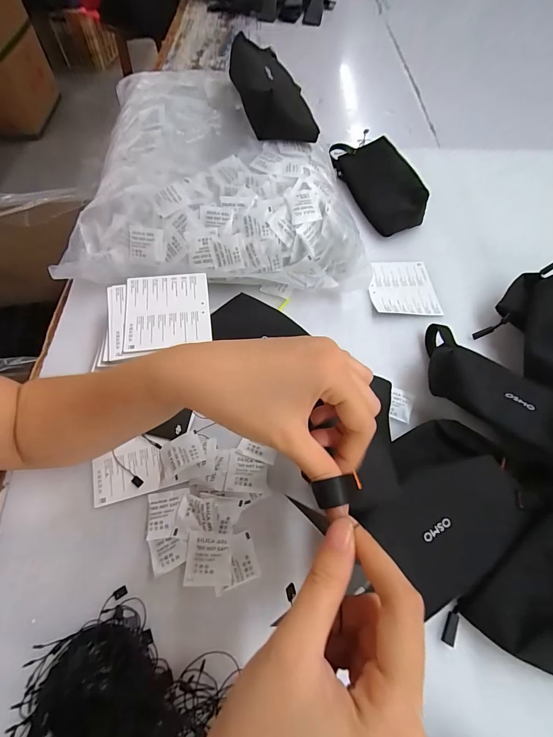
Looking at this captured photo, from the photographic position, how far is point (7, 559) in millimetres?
292

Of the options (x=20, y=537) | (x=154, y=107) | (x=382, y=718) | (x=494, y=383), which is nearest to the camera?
(x=382, y=718)

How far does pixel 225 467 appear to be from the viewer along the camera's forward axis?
0.325 m

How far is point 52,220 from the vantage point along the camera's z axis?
2.593 ft

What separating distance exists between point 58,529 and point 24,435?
0.354 ft

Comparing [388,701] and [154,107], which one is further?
[154,107]

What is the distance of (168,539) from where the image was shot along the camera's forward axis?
0.294 meters

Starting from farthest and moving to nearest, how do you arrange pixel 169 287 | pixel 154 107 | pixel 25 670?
pixel 154 107
pixel 169 287
pixel 25 670

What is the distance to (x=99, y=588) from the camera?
0.919ft

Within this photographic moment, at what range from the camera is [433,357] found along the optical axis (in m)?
0.396

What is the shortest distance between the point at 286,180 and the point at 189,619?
1.580 feet

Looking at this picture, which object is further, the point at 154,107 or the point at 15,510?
the point at 154,107

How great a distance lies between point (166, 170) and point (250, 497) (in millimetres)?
404

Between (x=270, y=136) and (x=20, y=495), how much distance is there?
1.706ft

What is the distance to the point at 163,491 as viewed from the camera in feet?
1.058

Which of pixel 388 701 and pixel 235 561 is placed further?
pixel 235 561

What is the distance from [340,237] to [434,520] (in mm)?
333

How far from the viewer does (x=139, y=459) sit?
33.9 centimetres

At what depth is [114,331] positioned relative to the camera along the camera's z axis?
364mm

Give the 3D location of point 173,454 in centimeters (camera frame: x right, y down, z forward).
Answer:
(-10.2, 8.5, 33.1)

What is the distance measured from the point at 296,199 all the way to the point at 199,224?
12.4cm

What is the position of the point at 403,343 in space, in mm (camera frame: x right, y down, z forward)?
(157, -30, 428)

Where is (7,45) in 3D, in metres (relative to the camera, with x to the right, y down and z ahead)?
(-1.408, -1.687, 1.812)
